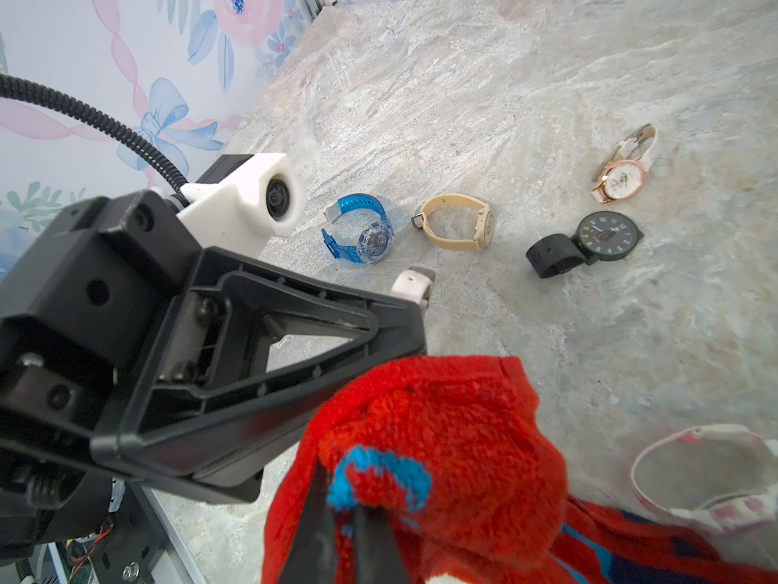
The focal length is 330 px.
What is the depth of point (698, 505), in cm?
19.0
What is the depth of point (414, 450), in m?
0.074
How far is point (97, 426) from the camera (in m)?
0.080
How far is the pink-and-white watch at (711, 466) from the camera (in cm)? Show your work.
True span ~ 5.9 cm
Edge pixels: (692, 528), (726, 423)
Apparent span = sqrt((726 - 692)**2 + (528 - 423)**2) = 110 px
Distance = focal length * true span / apparent span = 330 * 5.9 / 110 = 17.7 cm
